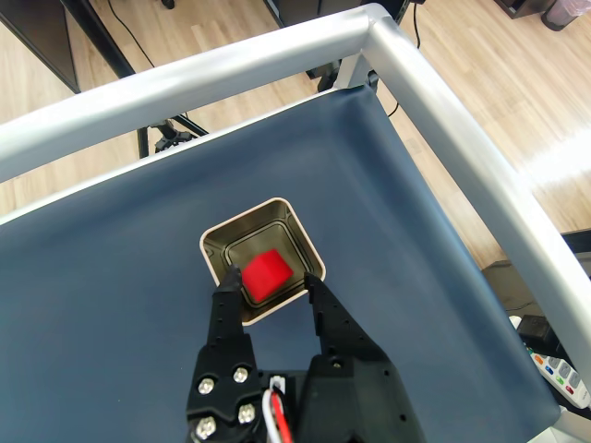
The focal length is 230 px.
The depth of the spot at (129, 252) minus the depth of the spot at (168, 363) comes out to 3.4 cm.
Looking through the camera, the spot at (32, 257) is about 24.0 cm away.
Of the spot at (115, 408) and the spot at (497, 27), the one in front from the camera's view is the spot at (115, 408).
